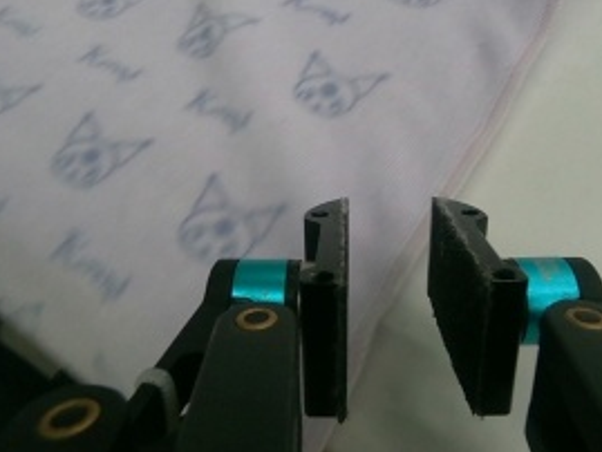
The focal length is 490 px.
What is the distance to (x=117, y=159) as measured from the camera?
6.16 inches

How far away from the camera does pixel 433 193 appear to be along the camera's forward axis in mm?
129

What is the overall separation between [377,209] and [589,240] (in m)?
0.055

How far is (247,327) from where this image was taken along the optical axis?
6.8 cm

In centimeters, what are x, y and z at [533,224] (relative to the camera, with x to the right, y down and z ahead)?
(6.1, 0.0, 12.3)

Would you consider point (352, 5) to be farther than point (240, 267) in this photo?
Yes

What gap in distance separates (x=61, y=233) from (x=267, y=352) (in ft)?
0.333

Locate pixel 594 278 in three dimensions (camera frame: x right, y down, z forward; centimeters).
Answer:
(4.7, 0.8, 7.4)

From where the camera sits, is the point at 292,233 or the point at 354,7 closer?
the point at 292,233

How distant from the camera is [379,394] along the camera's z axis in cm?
11.1

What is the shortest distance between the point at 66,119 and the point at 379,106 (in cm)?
10.6

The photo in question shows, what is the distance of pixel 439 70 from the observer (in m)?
0.156

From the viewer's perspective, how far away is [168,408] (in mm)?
64

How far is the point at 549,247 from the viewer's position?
12.0 centimetres

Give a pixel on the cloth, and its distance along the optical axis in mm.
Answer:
(144,70), 178 mm

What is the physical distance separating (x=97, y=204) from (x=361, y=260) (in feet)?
0.263

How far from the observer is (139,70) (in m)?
0.178
